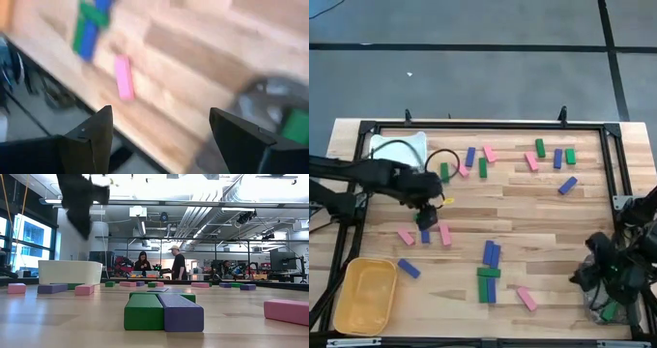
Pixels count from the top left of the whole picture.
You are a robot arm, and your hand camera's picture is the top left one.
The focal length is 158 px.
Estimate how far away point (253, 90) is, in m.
0.21
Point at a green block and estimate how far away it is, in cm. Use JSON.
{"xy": [295, 126], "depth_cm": 19.6}
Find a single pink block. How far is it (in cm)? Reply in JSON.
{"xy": [124, 77], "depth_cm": 28.5}
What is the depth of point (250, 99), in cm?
21.6
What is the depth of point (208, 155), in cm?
25.6
